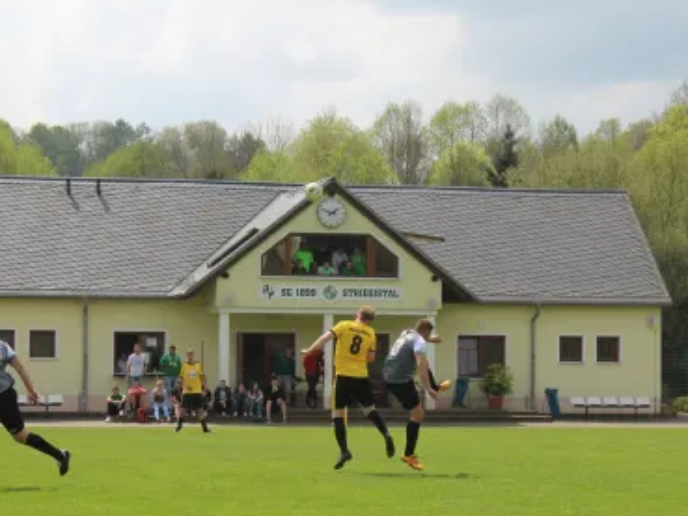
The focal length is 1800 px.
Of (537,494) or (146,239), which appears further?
(146,239)

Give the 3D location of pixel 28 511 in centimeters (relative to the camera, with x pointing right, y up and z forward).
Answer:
(-279, -225, 1596)

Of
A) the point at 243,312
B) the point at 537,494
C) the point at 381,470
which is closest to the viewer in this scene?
the point at 537,494

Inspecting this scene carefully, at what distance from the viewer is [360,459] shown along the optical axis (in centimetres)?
2558

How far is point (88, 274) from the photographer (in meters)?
52.6

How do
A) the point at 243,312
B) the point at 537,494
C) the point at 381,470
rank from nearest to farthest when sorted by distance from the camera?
the point at 537,494 → the point at 381,470 → the point at 243,312

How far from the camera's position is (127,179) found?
58494mm

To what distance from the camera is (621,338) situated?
182 ft

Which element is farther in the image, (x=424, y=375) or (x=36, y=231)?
(x=36, y=231)

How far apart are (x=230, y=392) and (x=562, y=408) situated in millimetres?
10789

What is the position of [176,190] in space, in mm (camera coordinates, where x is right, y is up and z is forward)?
(-5398, 2158, 58010)

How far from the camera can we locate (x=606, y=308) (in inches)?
2178

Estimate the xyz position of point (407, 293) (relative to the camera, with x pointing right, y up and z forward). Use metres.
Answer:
(1.85, -1.04, 52.46)

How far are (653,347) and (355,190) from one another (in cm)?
1096

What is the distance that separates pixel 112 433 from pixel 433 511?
22.3 meters

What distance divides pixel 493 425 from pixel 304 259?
26.0 ft

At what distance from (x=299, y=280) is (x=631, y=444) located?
1954 centimetres

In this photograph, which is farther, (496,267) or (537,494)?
(496,267)

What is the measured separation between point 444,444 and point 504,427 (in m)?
13.3

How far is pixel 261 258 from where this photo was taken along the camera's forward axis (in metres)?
51.5

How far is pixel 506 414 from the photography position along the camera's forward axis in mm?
51734

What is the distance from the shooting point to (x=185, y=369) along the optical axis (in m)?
36.1

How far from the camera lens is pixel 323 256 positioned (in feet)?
171
